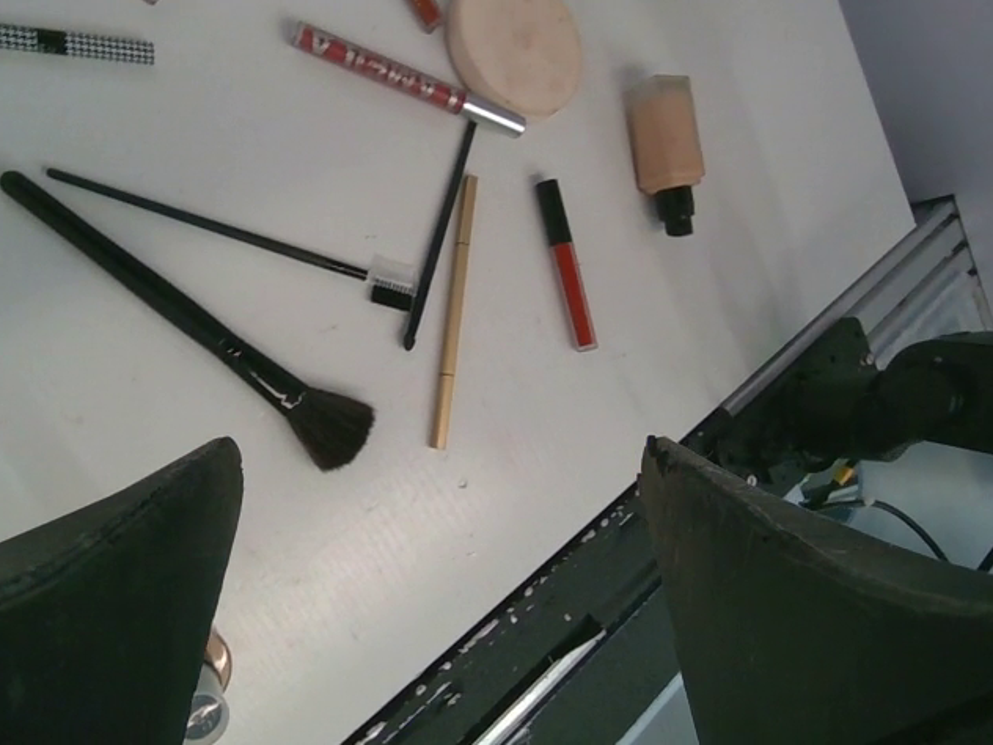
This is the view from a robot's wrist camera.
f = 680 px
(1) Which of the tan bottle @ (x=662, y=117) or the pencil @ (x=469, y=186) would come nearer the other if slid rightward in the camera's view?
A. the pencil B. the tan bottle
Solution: A
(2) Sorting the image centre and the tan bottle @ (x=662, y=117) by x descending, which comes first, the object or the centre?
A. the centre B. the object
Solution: B
